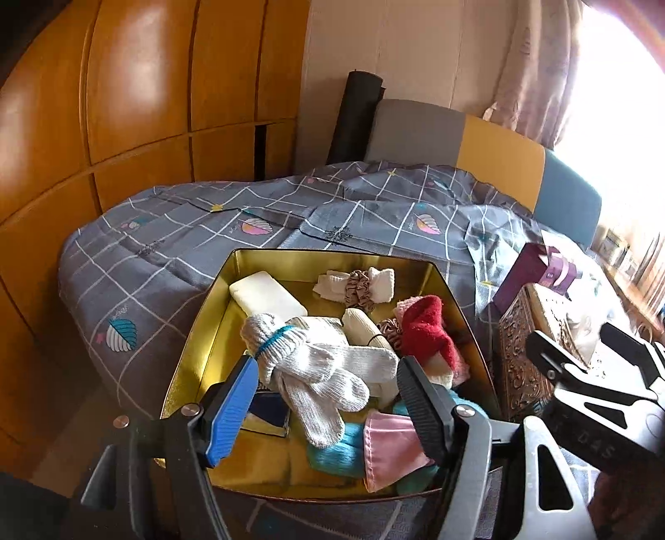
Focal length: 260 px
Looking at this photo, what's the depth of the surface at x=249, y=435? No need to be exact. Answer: approximately 191 millimetres
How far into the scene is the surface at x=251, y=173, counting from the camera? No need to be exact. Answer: approximately 1088 millimetres
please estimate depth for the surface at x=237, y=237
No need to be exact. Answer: approximately 446 millimetres
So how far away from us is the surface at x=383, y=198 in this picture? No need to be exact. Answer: approximately 597 millimetres
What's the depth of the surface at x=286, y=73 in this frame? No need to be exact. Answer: approximately 945 millimetres
